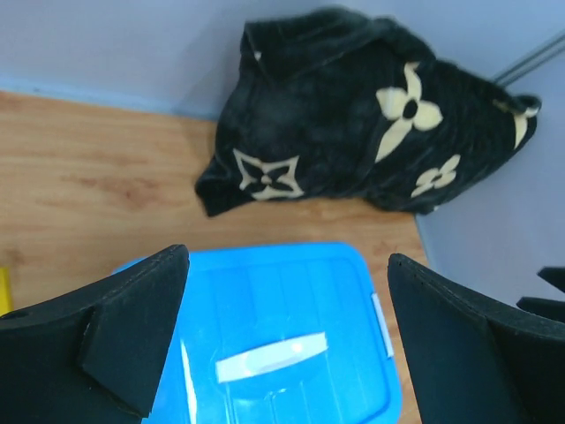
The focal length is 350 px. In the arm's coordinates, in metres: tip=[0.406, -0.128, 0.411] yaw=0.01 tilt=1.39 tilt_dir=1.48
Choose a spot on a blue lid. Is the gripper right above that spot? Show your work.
Blue lid: pixel (279, 342)
Going straight down, the gripper lands at: (131, 346)
Gap right in the image ≈ 0.123 m
Gap up in the image ≈ 0.000 m
Image right, in the arm's axes = (cos(yaw), sin(yaw)) = (cos(0.01), sin(0.01)) = (1.000, 0.010)
Image up, in the arm's axes = (-sin(yaw), cos(yaw)) = (-0.010, 1.000)
Move = gap right × image right + gap up × image up = 0.123 × (1.000, 0.010) + 0.000 × (-0.010, 1.000) = (0.123, 0.001) m
New position = tip + move = (0.406, -0.128) + (0.123, 0.001) = (0.529, -0.127) m
Distance to move = √(0.123² + 0.001²) = 0.123 m
Lined up (within 0.02 m)? 0.123 ≥ 0.02, so no
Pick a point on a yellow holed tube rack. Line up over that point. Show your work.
Yellow holed tube rack: pixel (4, 278)
Going straight down, the gripper lands at: (131, 346)
Gap right in the image ≈ -0.157 m
Gap up in the image ≈ 0.059 m
Image right, in the arm's axes = (cos(yaw), sin(yaw)) = (cos(0.01), sin(0.01)) = (1.000, 0.010)
Image up, in the arm's axes = (-sin(yaw), cos(yaw)) = (-0.010, 1.000)
Move = gap right × image right + gap up × image up = -0.157 × (1.000, 0.010) + 0.059 × (-0.010, 1.000) = (-0.158, 0.057) m
New position = tip + move = (0.406, -0.128) + (-0.158, 0.057) = (0.248, -0.071) m
Distance to move = √((-0.158)² + 0.057²) = 0.168 m
Lined up to begin with (within 0.02 m)? 0.168 ≥ 0.02, so no
